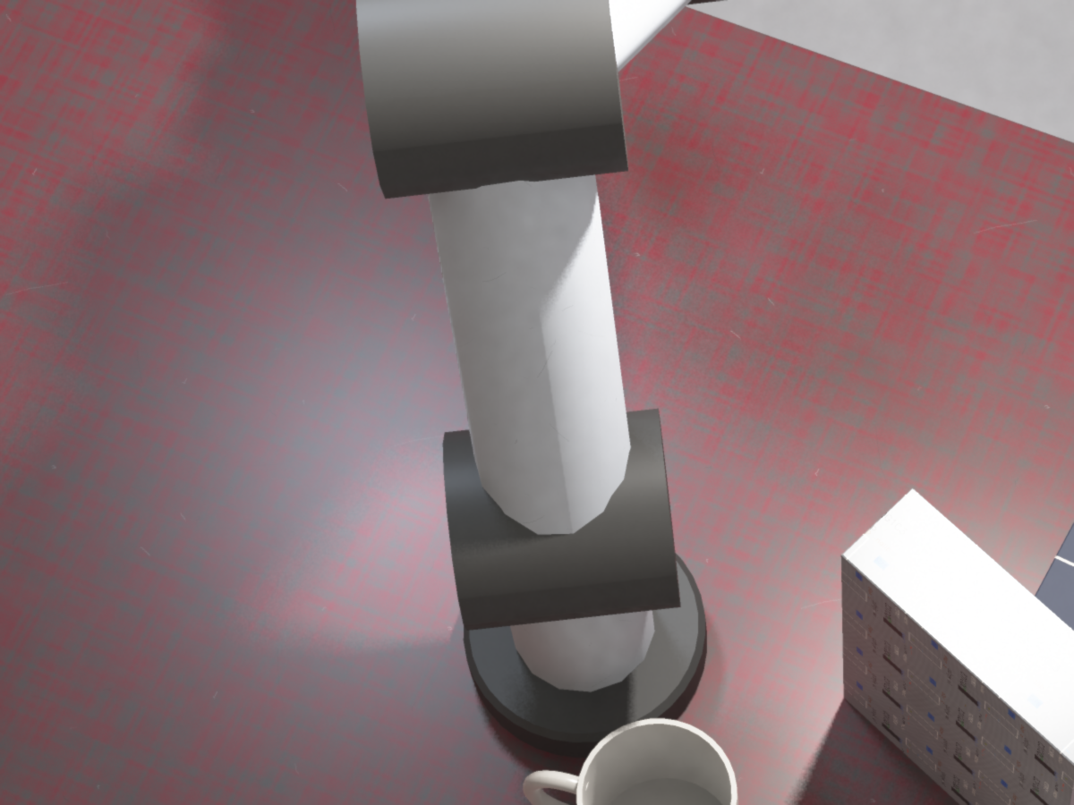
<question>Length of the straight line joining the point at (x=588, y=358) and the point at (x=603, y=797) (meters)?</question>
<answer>0.35</answer>
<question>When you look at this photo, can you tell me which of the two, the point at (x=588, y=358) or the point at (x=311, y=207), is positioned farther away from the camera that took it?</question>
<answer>point at (x=311, y=207)</answer>
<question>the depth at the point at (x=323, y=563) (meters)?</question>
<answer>2.14</answer>
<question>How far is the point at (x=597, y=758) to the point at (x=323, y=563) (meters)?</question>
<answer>0.25</answer>
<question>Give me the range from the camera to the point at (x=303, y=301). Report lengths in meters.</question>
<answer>2.22</answer>
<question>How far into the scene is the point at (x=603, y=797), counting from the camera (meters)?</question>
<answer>2.03</answer>
